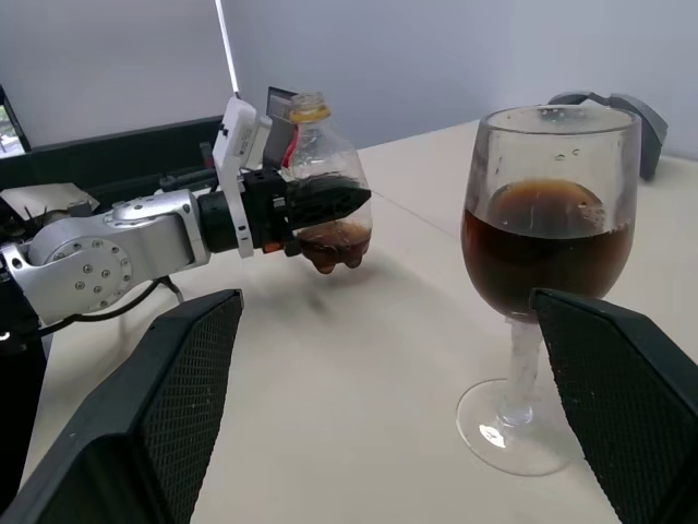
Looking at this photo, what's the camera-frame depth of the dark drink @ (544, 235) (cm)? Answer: 18 cm.
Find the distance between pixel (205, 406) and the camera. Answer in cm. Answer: 8 cm.
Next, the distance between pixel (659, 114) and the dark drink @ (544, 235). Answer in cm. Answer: 62 cm.
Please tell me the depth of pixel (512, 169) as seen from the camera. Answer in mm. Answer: 178 mm.
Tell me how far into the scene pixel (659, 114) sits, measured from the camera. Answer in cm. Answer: 62 cm.
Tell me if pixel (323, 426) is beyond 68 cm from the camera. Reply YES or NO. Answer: NO.
